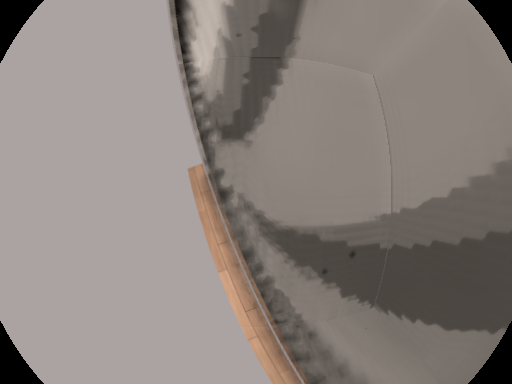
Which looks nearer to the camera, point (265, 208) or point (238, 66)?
point (238, 66)

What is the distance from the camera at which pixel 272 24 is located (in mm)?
70

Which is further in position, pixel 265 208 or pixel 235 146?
pixel 235 146

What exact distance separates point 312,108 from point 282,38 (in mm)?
48

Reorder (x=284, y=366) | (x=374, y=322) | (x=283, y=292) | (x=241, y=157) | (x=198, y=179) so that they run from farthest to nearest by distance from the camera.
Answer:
(x=198, y=179)
(x=284, y=366)
(x=283, y=292)
(x=241, y=157)
(x=374, y=322)

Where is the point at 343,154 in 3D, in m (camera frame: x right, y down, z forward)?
(0.041, -0.017, 0.072)

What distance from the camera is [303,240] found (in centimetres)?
14.9

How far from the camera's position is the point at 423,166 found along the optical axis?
36 mm

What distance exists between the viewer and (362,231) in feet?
0.24

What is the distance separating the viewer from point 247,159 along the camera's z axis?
235 mm

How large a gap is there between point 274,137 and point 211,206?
6.468 feet

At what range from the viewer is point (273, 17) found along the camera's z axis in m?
0.07

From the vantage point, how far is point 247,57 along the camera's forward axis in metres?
0.12

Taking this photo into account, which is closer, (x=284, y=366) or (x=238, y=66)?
(x=238, y=66)

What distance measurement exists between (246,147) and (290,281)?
0.688 feet

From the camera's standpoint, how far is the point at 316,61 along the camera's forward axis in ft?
0.20

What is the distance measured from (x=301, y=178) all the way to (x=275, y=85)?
0.07 meters

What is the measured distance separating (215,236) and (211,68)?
68.19 inches

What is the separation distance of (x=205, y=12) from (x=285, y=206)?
32.3cm

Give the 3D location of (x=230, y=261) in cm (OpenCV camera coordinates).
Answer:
(-25.7, 70.0, 163.0)

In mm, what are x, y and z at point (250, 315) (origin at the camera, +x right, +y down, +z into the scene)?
(-51, 1139, 1309)

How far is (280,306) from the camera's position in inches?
18.19

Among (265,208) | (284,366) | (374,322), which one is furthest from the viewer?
(284,366)
